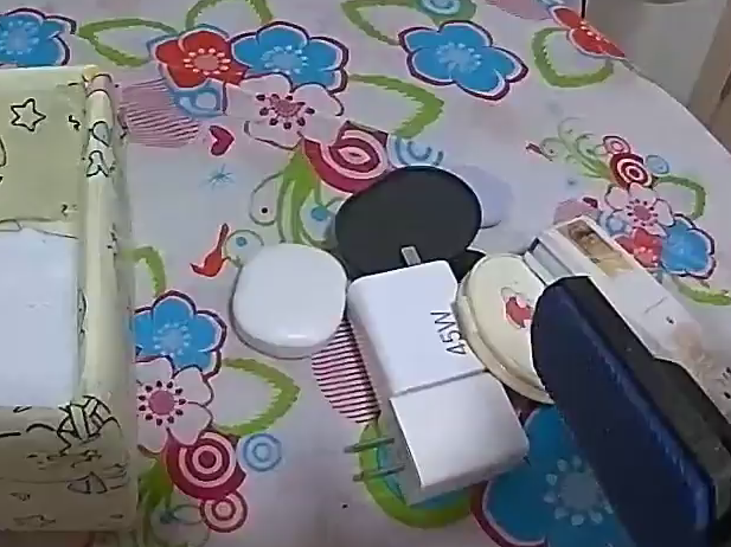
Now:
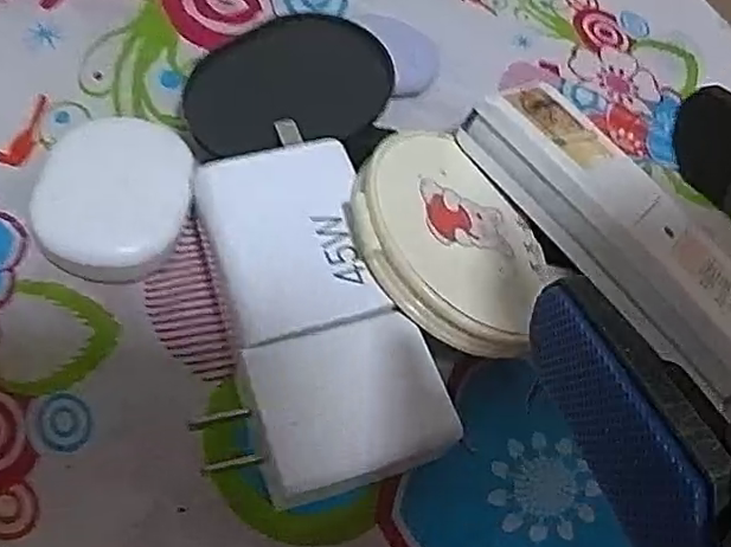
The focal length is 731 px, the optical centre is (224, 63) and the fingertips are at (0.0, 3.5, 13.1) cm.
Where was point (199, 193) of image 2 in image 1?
[352, 297]
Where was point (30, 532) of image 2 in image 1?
[241, 525]
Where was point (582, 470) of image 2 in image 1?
[607, 480]
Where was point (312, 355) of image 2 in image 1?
[433, 400]
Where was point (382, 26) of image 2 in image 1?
[469, 174]
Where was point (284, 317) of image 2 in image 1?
[414, 377]
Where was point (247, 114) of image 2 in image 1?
[380, 242]
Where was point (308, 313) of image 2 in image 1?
[430, 374]
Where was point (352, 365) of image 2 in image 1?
[459, 407]
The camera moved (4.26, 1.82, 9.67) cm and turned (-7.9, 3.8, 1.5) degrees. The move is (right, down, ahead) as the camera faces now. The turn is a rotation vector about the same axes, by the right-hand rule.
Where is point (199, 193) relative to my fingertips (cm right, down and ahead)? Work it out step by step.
In image 1: (352, 297)
Lens distortion: too large to triangulate
Depth ≈ 20.3 cm
Right of the camera = (x - centre x) * depth / focal length = (199 - 224) * 20.3 / 731 = -0.7 cm
Down from the camera = (y - centre y) * depth / focal length = (193 - 63) * 20.3 / 731 = 3.6 cm
From the fingertips = (right, down, depth) - fingertips = (-0.7, 3.6, 20.3) - (0.0, 3.5, 13.1) = (-0.7, 0.1, 7.2) cm
If I closed now, would that point be between the fingertips? no
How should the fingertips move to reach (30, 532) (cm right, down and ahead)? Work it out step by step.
In image 1: (241, 525)
Lens distortion: too large to triangulate
Depth ≈ 14.9 cm
Right of the camera ≈ -4.8 cm
Down from the camera ≈ 11.6 cm
From the fingertips = (right, down, depth) - fingertips = (-4.8, 11.6, 14.9) - (0.0, 3.5, 13.1) = (-4.8, 8.1, 1.8) cm
If I closed now, would that point be between the fingertips? no
